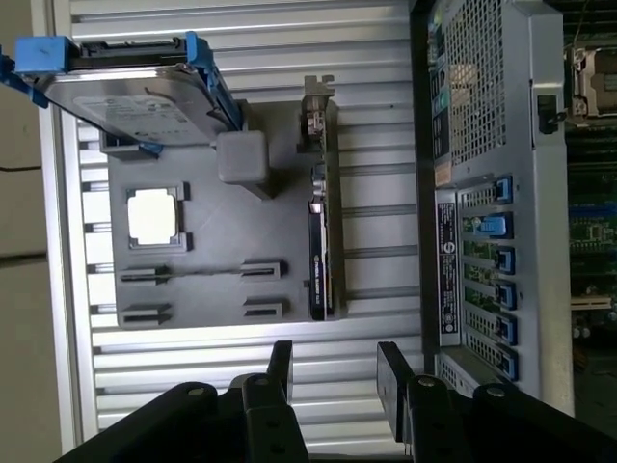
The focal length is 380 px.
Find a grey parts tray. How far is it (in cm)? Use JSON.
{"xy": [229, 229], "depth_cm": 35.5}
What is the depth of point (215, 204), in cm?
35.4
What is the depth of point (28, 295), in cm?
117.4
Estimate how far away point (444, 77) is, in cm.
30.7
